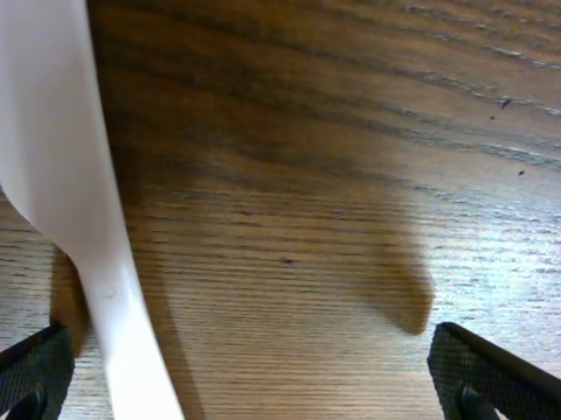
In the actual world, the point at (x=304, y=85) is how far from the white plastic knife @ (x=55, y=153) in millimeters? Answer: 48
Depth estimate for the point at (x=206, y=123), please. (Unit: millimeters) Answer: 72
